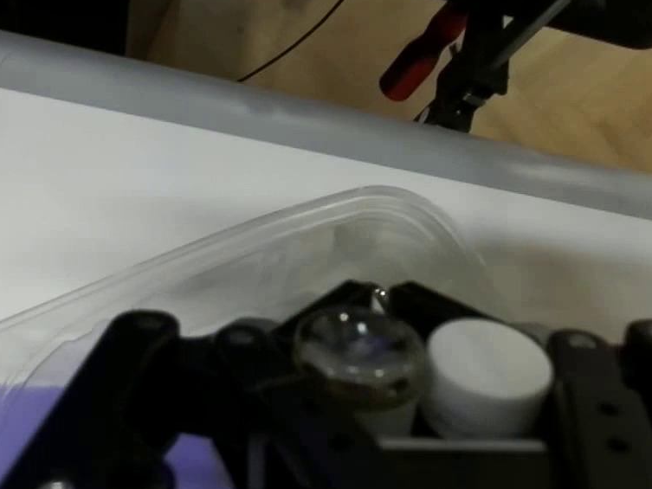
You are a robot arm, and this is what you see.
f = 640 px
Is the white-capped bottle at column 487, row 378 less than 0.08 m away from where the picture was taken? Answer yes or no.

No.

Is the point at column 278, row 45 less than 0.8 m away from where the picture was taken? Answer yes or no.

No.

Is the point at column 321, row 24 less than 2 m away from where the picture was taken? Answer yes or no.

Yes.

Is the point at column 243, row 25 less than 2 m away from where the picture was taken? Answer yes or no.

Yes.

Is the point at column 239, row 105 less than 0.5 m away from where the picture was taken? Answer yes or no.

Yes.

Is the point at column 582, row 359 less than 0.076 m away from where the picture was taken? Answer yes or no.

No.

